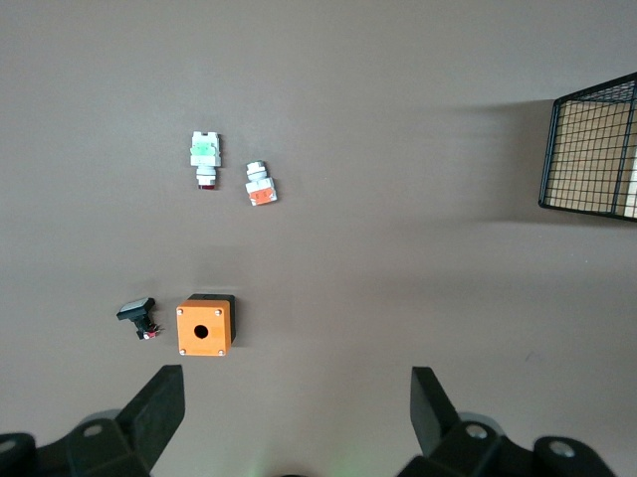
Give me the depth of the surface at 10,168.
Answer:
600 mm
From the camera, how far is the surface at 599,174?
Answer:
512 mm
Is the surface at 369,77 at less than 200 mm from the camera? Answer yes or no.
Answer:
no
